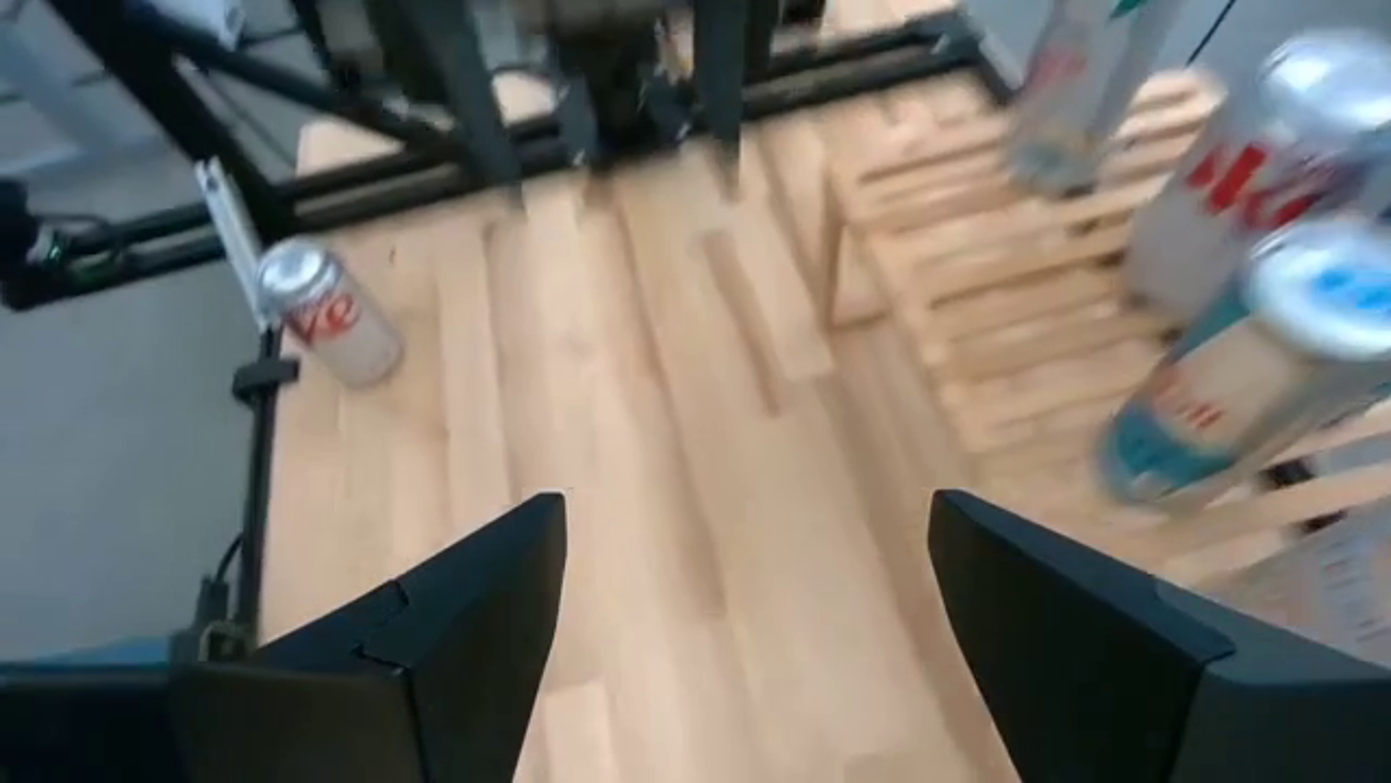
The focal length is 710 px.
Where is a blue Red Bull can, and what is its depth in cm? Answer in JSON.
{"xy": [1276, 362], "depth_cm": 22.0}
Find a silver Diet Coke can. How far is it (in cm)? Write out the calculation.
Pixel: (1094, 57)
Edge pixels: (1030, 58), (1129, 104)
Span in pixels = √((1129 − 1030)² + (104 − 58)²) = 109 px
Real span ≈ 5.5 cm
Depth = focal length × real span / span in pixels = 710 × 5.5 / 109 = 35.8 cm
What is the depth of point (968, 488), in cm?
50.5
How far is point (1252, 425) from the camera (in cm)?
24.3
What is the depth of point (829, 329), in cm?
58.7
